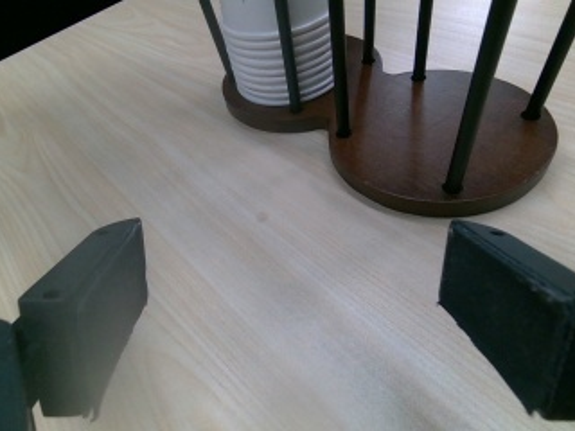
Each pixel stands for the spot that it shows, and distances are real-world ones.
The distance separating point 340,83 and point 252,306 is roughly 11 centimetres.
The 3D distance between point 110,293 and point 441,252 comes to 14 centimetres.
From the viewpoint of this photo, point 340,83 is 19 centimetres away.
